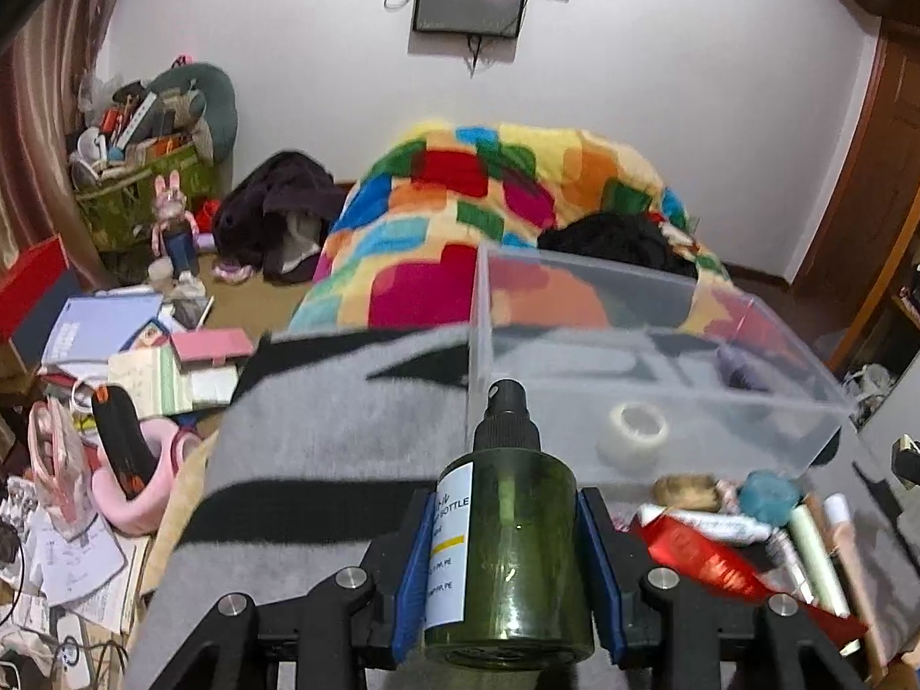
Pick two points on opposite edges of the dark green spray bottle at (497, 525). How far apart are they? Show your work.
Actual size ≈ 3.5 cm
Opposite edges: (434, 525), (574, 525)
Apparent size = 574 - 434 = 140 px
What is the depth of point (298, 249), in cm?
79.3
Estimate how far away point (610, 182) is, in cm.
84.6
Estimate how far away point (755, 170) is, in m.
1.64
